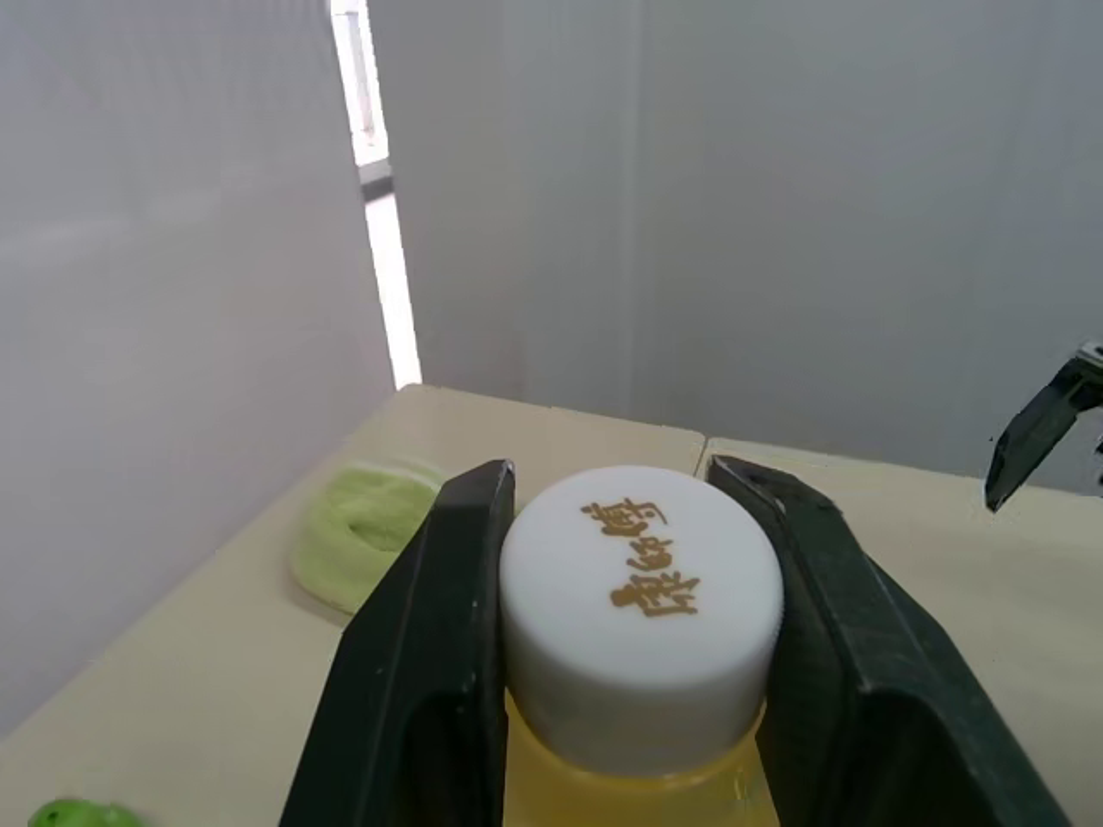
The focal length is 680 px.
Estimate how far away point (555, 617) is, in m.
0.068
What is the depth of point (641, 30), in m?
0.785
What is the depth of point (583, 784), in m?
0.071
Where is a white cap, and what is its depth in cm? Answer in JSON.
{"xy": [641, 578], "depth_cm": 7.1}
